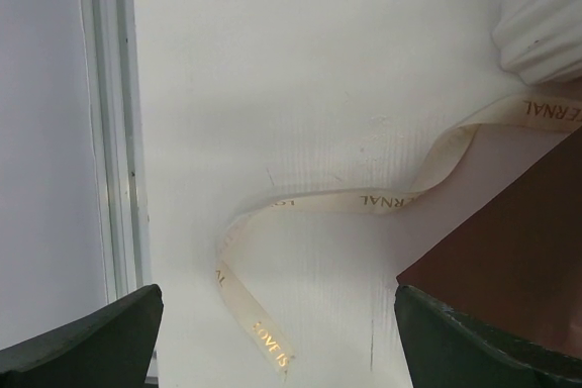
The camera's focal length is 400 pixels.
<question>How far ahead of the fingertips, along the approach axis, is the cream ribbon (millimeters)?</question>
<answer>190</answer>
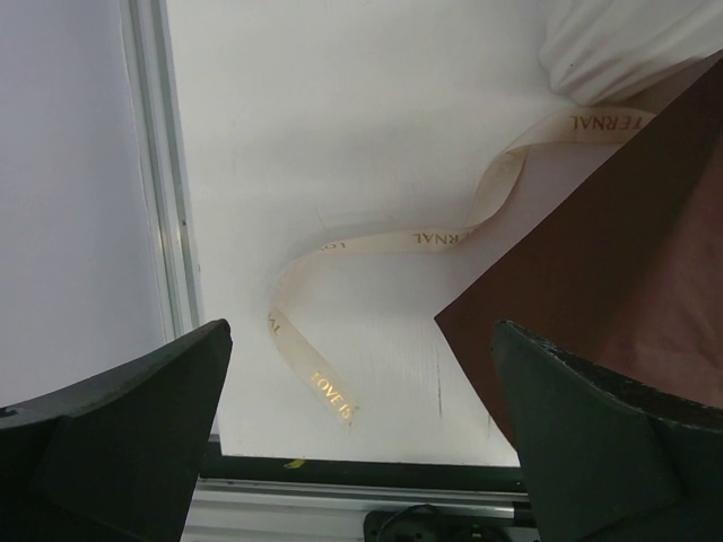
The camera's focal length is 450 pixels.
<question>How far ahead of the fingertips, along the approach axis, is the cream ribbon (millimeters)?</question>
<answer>202</answer>
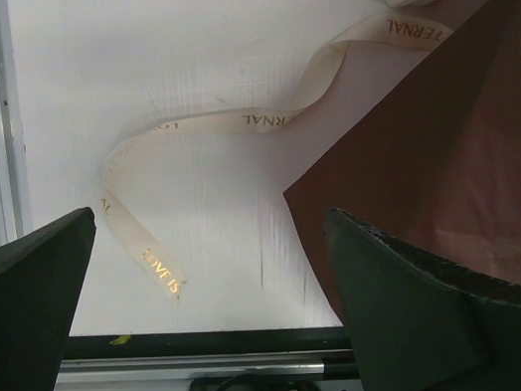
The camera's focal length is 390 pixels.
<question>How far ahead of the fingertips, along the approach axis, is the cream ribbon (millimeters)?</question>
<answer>211</answer>
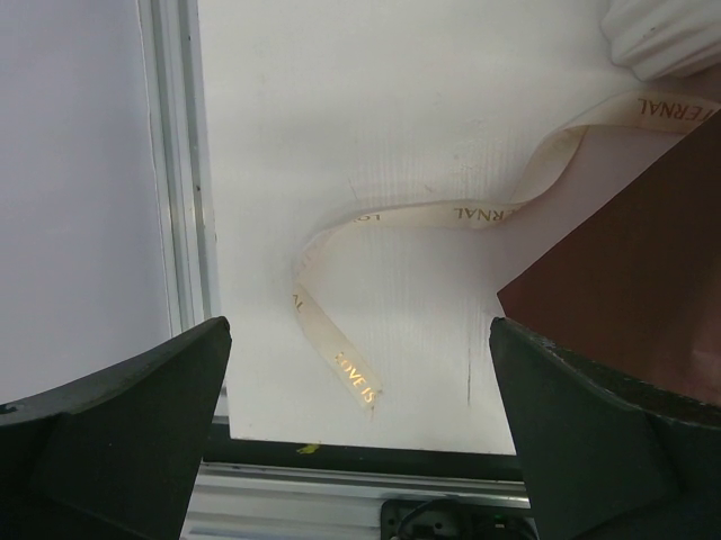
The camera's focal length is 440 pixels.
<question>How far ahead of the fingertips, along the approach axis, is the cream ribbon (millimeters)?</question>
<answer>192</answer>
